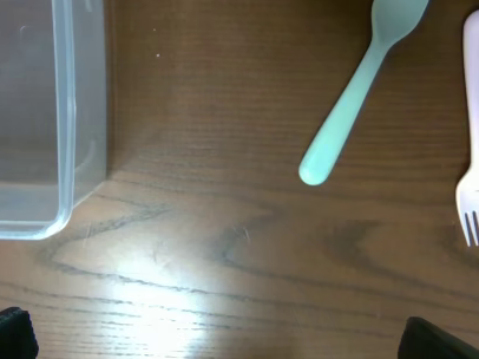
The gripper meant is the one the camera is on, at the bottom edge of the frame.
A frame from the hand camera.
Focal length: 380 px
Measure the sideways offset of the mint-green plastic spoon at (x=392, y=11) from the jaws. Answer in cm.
Right by 11.7 cm.
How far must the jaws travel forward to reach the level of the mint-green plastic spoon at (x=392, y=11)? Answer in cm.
20.8 cm.
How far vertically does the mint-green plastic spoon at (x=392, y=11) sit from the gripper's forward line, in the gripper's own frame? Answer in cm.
Up by 8.3 cm.
